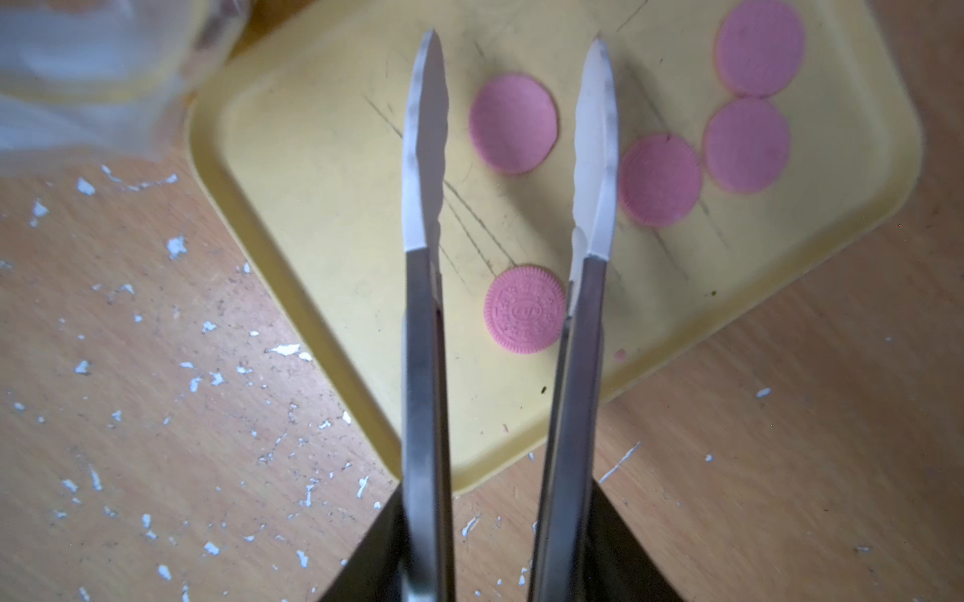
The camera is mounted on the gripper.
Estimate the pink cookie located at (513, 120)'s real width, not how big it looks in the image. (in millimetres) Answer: 43 mm
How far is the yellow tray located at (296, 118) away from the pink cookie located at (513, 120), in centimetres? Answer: 10.6 cm
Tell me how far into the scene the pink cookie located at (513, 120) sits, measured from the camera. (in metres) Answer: 0.165 m
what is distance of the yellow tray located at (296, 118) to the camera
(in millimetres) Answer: 163 mm
